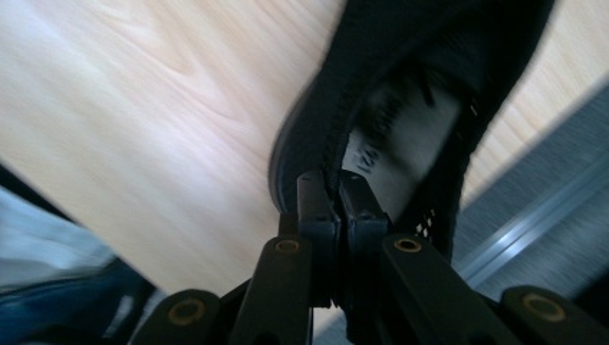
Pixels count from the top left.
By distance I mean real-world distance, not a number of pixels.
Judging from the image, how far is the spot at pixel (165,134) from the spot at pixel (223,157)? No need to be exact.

About 4 cm.

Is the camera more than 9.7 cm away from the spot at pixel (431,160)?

Yes.

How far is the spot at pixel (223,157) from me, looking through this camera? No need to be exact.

Depth: 19 cm.

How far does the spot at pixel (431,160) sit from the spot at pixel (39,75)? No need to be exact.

It's about 23 cm.

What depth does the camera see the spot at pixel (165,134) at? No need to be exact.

I'd estimate 19 cm.

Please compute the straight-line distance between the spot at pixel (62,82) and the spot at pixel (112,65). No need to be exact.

Best guess: 3 cm.

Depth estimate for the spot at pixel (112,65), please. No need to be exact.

It's about 18 cm away.

